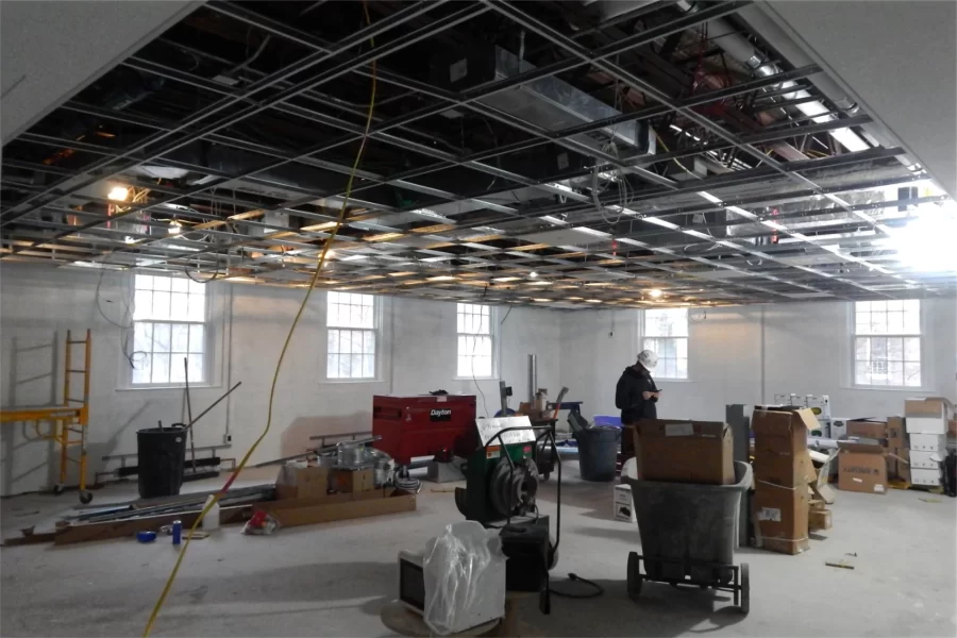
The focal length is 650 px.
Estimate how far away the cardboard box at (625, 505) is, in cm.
586.1
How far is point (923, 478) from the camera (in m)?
7.473
